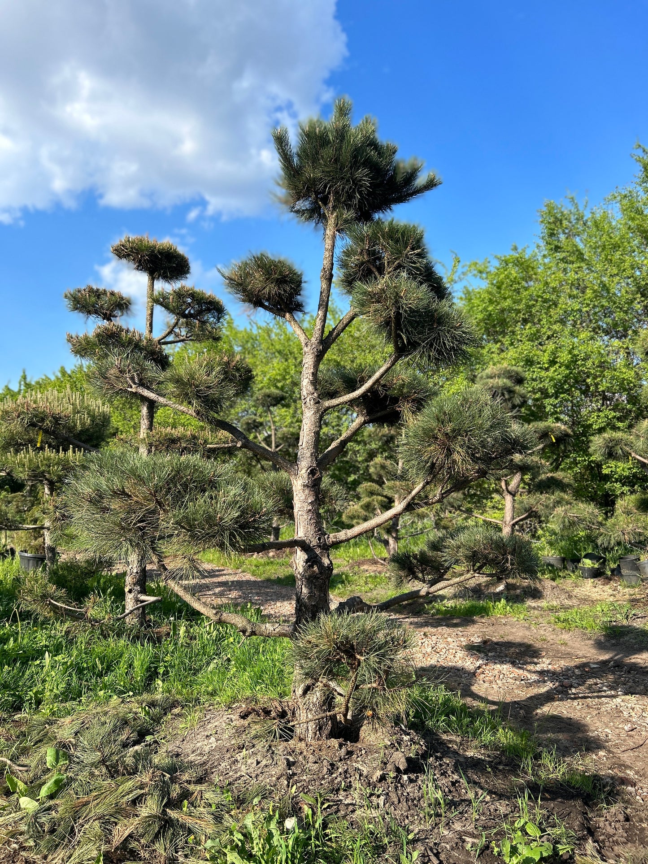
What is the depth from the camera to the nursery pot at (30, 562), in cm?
708.6
